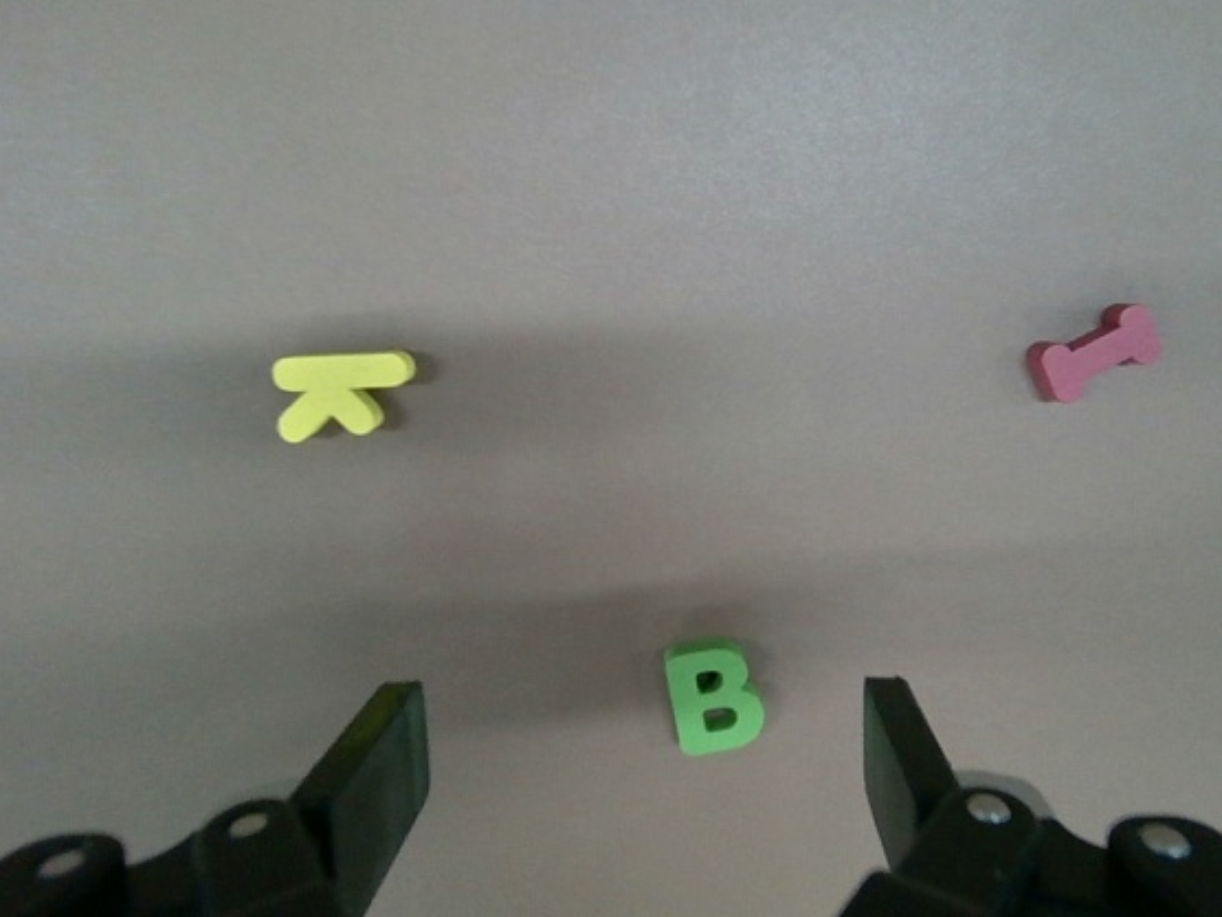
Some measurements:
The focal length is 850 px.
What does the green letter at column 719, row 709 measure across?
2.3 centimetres
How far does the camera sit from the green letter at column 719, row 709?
24.1 centimetres
